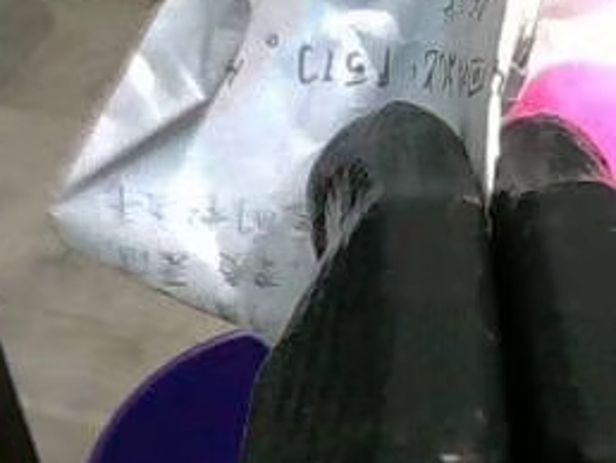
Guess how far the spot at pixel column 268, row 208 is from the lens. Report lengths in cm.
The spot at pixel column 268, row 208 is at a depth of 13.2 centimeters.
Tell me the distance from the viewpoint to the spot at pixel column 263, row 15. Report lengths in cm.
The spot at pixel column 263, row 15 sits 12.9 centimeters from the camera.
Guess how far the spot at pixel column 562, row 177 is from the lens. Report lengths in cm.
The spot at pixel column 562, row 177 has a depth from the camera of 8.7 centimeters.
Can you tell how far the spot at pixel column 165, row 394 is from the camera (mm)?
The spot at pixel column 165, row 394 has a depth from the camera of 694 millimeters.
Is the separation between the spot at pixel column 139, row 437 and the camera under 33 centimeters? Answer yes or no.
no
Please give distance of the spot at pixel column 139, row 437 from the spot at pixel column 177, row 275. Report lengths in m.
The Euclidean distance from the spot at pixel column 139, row 437 to the spot at pixel column 177, row 275 measures 0.572 meters.
